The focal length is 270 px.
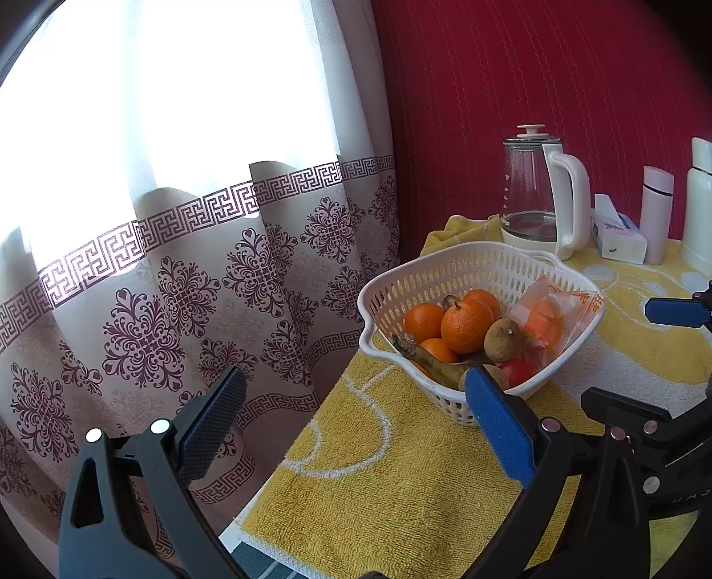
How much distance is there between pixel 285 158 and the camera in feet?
1.695

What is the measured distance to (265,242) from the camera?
40.4 centimetres

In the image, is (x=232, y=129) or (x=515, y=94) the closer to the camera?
(x=232, y=129)

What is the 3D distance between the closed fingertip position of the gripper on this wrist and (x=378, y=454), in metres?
0.079

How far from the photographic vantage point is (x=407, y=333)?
9.20 inches

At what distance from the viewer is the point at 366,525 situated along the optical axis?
0.109 m

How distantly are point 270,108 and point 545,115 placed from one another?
0.767 meters

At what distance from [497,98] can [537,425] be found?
924 mm

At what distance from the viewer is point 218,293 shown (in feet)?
1.398

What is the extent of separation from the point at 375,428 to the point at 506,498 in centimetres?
10.7

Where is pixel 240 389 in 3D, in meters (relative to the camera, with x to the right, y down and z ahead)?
(-0.045, 0.039, 0.099)

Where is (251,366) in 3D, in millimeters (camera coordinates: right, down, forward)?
(-198, 145, 494)

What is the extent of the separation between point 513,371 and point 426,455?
0.247ft

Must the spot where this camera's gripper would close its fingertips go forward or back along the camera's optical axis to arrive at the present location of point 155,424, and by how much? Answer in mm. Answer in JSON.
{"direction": "back", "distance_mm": 69}

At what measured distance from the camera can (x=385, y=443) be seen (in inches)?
6.56

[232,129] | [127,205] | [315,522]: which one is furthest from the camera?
[232,129]

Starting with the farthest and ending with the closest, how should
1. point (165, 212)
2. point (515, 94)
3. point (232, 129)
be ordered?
point (515, 94), point (232, 129), point (165, 212)

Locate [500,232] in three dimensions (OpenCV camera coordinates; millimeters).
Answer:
(262, -106, 428)

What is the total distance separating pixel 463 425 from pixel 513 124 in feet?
2.783

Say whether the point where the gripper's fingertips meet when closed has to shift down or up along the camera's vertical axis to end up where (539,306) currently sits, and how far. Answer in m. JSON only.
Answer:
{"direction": "up", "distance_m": 0.025}

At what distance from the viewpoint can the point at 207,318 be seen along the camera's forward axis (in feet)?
1.414

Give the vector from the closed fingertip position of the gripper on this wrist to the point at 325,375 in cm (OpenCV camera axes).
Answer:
(-7.4, 18.9, 57.5)

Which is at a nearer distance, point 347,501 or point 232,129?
point 347,501

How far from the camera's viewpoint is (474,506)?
4.26 inches

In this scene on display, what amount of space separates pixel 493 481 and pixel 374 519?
0.242ft

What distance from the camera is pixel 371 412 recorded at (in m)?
0.195

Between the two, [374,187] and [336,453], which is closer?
[336,453]
